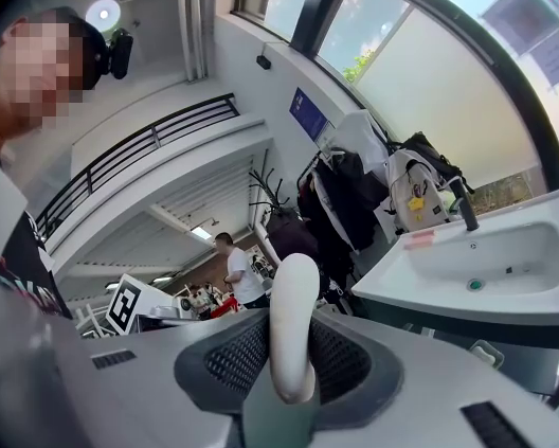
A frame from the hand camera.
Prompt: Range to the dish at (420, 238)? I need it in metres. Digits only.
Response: 0.50

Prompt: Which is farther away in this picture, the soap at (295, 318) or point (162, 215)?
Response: point (162, 215)

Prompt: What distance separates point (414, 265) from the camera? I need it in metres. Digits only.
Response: 0.49

